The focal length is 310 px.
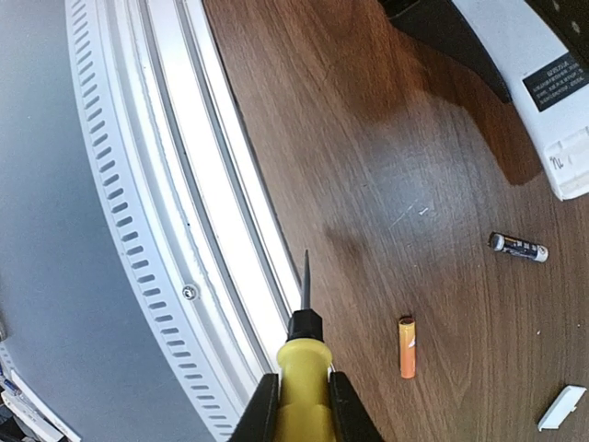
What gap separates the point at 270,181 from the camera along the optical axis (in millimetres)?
187

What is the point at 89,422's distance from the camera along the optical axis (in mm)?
273

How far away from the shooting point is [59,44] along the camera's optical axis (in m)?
0.194

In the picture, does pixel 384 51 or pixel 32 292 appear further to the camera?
pixel 32 292

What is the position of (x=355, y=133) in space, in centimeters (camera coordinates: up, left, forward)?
(4.9, -3.3, 17.4)

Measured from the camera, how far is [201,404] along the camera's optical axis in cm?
22.6

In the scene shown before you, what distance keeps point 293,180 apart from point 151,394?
0.233m

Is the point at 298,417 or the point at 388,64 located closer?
the point at 298,417

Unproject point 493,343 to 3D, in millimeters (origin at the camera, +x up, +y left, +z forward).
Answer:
(-87, -138, 180)

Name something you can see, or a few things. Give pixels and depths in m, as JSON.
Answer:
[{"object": "dark battery", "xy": [518, 248], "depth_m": 0.161}, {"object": "remote", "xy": [542, 82], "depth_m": 0.100}, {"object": "orange battery", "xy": [407, 347], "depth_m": 0.183}, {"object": "metal rail", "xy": [185, 230], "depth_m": 0.199}, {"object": "yellow-handled screwdriver", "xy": [303, 367], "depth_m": 0.088}]

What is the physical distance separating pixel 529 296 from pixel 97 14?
398 millimetres

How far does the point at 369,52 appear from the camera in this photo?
16.4cm

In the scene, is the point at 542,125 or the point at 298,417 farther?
the point at 542,125

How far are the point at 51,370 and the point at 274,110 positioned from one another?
0.393 metres

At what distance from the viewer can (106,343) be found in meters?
0.234

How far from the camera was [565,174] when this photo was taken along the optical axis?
11.5cm

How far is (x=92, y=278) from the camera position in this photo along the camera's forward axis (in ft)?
0.732
